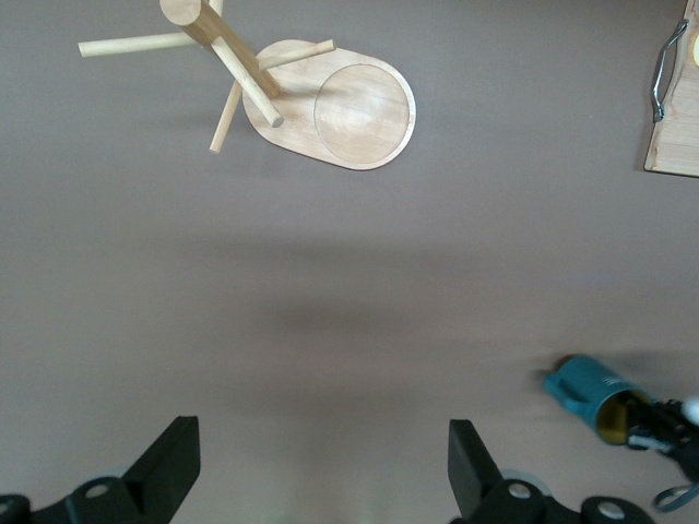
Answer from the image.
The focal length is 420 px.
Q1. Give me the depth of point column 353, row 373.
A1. about 617 millimeters

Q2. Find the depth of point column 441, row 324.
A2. about 599 millimeters

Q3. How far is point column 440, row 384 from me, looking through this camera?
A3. about 622 millimeters

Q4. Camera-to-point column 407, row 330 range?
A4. about 600 millimeters

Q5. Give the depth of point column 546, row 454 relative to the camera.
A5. about 652 millimeters

